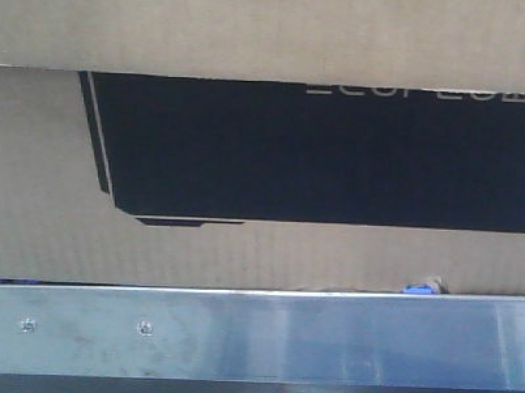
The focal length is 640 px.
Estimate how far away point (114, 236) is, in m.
0.28
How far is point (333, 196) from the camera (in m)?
0.27
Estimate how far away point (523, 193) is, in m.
0.26
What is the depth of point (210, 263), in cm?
28.9
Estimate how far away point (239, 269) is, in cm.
29.1
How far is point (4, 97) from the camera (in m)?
0.25
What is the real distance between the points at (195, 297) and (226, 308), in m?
0.02
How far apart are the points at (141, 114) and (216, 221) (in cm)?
5.8
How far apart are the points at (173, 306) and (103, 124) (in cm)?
10.1
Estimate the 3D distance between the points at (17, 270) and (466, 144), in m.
0.21
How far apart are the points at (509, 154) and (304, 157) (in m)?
0.08
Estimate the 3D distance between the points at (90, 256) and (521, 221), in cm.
19.1
